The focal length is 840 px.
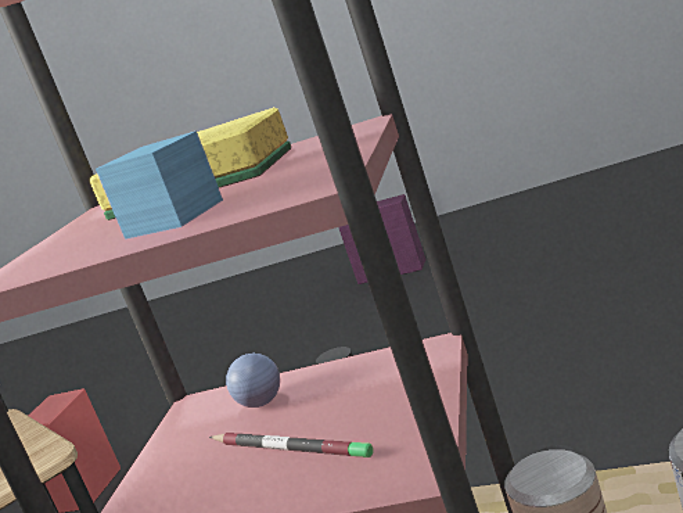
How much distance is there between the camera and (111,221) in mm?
523

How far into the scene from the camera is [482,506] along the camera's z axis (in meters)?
0.708

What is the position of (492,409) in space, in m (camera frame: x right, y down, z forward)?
(0.111, 0.113, 0.619)

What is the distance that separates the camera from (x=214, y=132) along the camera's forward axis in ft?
1.732

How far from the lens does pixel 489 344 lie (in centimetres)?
242.5

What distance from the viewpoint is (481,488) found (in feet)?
2.404

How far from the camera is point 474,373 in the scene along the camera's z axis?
23.99 inches

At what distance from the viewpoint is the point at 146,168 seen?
422 millimetres

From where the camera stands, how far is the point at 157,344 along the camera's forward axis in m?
0.643

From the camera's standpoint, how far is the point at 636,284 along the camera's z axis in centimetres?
248.2
